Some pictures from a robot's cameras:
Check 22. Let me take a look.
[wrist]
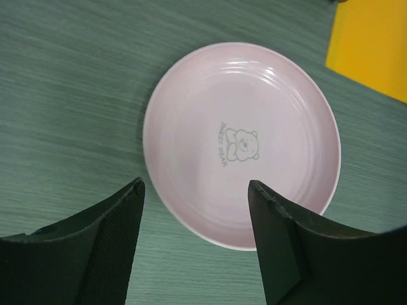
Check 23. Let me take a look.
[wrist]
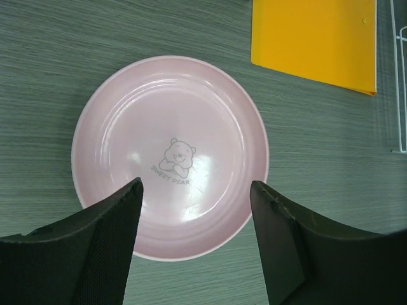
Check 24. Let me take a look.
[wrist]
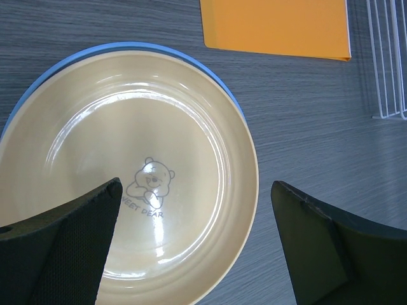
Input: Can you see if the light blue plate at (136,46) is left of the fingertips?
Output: Yes
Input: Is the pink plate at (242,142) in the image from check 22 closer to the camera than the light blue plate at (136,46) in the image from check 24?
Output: No
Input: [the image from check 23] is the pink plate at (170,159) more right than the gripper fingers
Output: No
